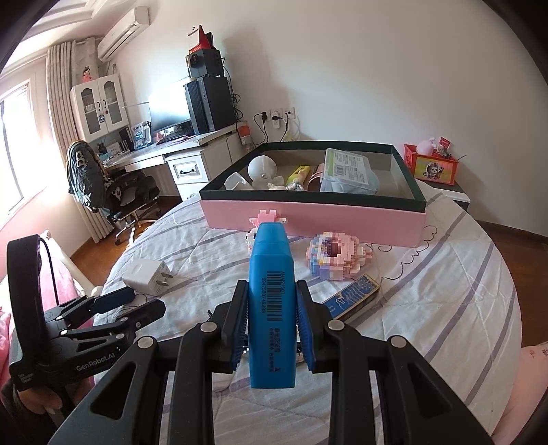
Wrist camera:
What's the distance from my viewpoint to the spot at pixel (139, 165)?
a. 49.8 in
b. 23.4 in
a
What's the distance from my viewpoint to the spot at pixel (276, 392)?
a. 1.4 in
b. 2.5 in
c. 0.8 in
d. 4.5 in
d
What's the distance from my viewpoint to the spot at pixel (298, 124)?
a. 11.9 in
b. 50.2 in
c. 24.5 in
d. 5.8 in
b
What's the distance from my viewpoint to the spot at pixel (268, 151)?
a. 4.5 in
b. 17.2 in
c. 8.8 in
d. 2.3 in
b
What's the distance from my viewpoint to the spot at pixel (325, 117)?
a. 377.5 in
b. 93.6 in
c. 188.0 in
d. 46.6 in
d
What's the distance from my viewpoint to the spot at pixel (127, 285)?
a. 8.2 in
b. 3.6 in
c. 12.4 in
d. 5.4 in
a
